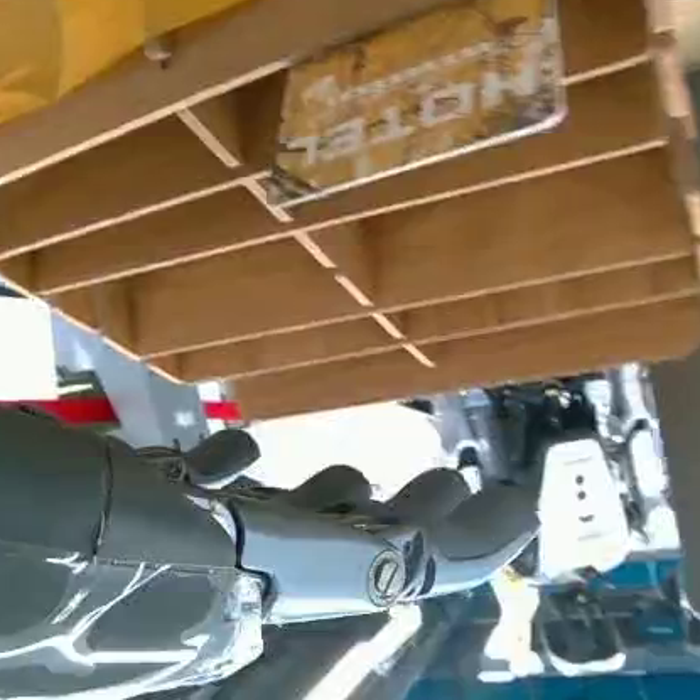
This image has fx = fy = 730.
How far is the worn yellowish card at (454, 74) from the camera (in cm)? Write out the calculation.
Actual span: about 5.4 cm
Edge pixels: (279, 127), (559, 43)
Span in pixels = sqrt((559 - 279)^2 + (127 - 43)^2) = 292 px
Depth = focal length * actual span / span in pixels = 730 * 5.4 / 292 = 13.5 cm
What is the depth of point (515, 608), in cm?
209.6
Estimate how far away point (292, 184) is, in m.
0.13
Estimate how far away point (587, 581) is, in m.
2.05
